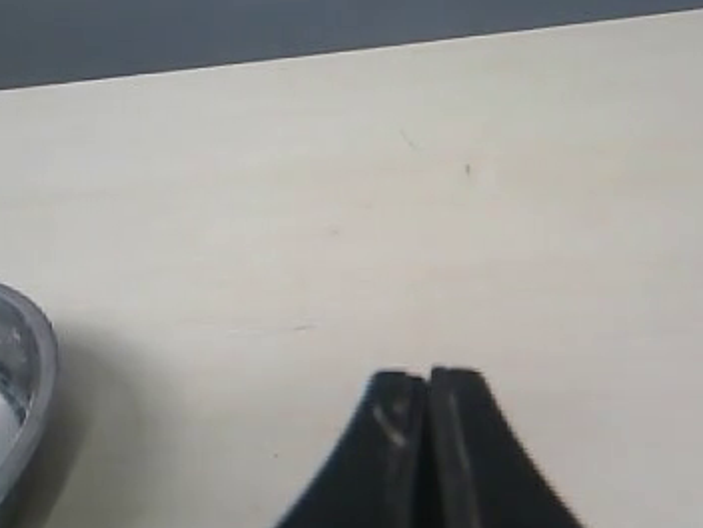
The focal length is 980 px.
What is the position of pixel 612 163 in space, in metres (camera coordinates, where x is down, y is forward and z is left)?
(-0.047, 0.457, -0.123)

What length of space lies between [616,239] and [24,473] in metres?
0.24

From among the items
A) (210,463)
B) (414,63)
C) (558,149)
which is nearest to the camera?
(210,463)

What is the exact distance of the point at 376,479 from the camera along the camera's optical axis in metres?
0.09

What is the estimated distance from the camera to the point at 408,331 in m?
0.39

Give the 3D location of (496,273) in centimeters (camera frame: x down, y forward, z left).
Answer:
(0.4, 41.1, -6.1)

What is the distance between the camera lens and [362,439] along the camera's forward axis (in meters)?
0.10

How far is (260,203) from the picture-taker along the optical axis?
0.49m

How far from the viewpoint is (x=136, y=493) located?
357 millimetres

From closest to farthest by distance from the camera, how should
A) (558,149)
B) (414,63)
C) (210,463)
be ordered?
(210,463), (558,149), (414,63)

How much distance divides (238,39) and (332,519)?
2.746 feet

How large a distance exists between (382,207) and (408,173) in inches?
1.16

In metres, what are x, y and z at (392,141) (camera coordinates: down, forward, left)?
(-0.064, 0.512, -0.021)

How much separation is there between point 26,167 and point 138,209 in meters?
0.10

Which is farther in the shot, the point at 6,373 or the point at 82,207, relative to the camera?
the point at 82,207

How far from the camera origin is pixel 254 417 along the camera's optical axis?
0.37 metres

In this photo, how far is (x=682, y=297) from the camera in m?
0.38

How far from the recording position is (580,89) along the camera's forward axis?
52.0cm

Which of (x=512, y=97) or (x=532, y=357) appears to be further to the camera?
(x=512, y=97)

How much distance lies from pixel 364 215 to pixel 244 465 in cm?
14.7

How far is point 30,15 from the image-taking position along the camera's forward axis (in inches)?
35.20

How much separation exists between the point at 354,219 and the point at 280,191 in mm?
51

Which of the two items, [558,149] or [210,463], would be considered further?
[558,149]
